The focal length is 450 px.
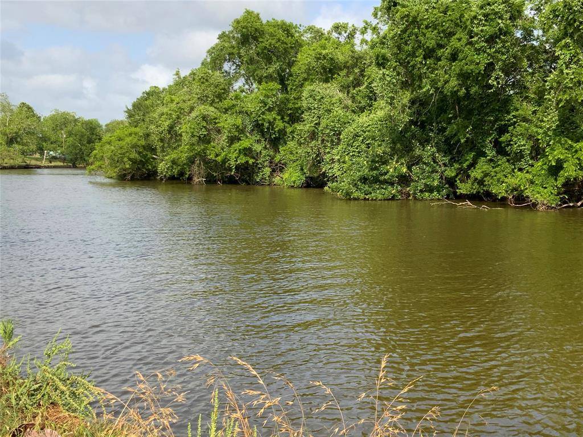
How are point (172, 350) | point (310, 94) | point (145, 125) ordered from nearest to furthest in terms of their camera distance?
point (172, 350), point (310, 94), point (145, 125)

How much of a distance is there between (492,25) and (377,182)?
51.0 ft

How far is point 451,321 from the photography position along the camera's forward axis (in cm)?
1184

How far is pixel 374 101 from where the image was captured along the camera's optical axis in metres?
47.4

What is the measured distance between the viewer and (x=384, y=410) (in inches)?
309

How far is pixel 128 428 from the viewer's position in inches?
252

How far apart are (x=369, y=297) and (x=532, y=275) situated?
21.1ft

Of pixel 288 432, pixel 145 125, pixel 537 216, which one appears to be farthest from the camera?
pixel 145 125

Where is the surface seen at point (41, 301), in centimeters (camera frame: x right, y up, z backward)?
(-756, -252, -1347)

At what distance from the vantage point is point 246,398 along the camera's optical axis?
8328mm

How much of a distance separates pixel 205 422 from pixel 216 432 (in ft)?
1.10

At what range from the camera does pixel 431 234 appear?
23.5m

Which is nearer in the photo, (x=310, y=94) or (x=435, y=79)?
(x=435, y=79)

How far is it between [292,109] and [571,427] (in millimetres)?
56327

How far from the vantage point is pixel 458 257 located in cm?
1850

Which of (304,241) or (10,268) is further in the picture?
(304,241)

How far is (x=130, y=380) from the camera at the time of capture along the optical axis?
885cm

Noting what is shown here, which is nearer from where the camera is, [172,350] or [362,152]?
[172,350]

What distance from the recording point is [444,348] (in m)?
10.3

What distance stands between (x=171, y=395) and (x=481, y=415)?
5498mm

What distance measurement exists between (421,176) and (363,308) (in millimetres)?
28891

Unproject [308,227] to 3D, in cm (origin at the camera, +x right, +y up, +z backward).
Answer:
(99, -52, -2620)

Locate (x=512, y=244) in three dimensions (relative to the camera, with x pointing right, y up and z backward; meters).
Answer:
(10.25, -1.20, -20.67)
